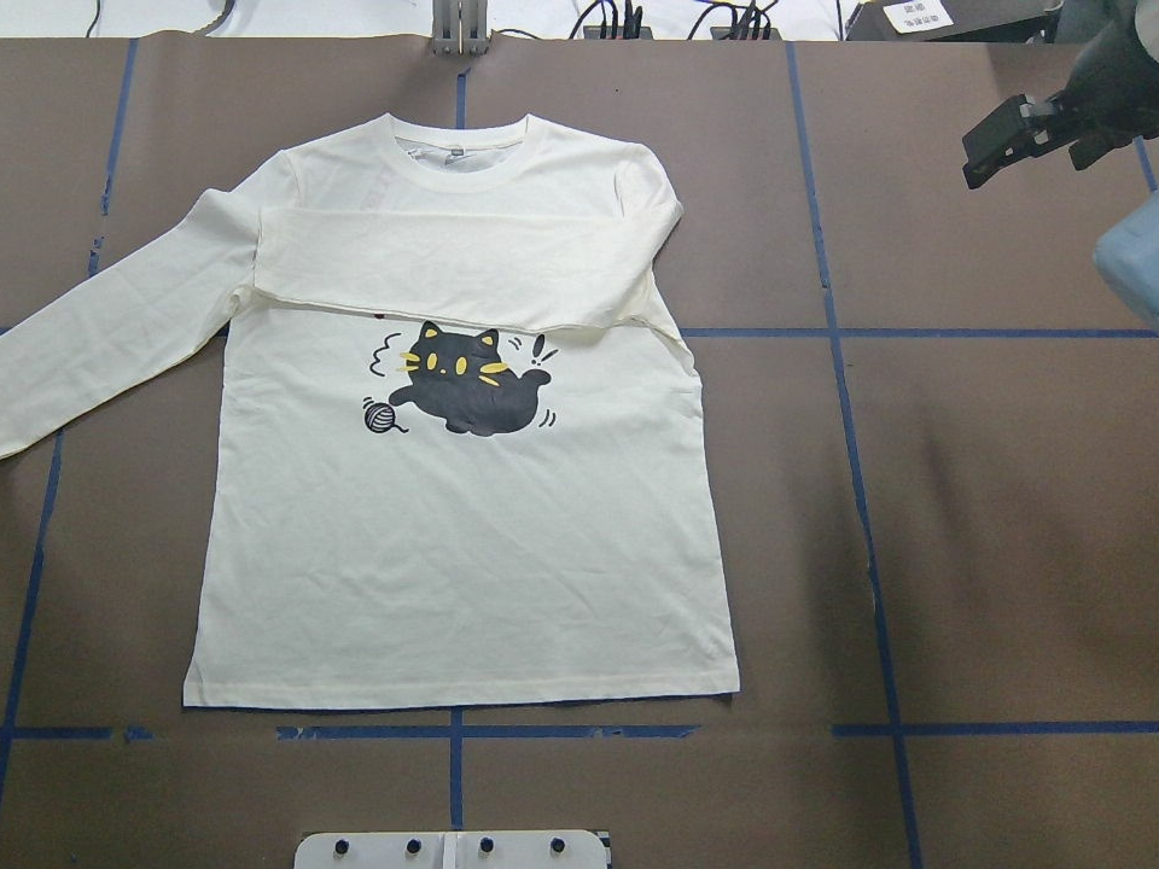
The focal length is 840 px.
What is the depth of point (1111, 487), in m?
0.850
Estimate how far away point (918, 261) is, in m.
0.935
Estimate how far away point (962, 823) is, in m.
0.735
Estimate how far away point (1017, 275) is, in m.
0.933
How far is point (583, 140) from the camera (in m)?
0.980
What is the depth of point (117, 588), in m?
0.796
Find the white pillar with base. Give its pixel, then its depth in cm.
(453, 849), 69.8 cm
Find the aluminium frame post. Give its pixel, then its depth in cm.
(459, 27), 99.0 cm
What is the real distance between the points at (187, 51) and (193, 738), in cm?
79.2
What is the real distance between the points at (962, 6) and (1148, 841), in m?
1.001
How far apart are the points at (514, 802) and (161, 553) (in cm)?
40.3
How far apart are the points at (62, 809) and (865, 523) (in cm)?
78.2
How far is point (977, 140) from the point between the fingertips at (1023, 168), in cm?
8.9
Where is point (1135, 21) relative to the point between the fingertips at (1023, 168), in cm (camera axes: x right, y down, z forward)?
-3.9, -3.8, -16.9
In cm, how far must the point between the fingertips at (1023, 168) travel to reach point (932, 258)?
25.1
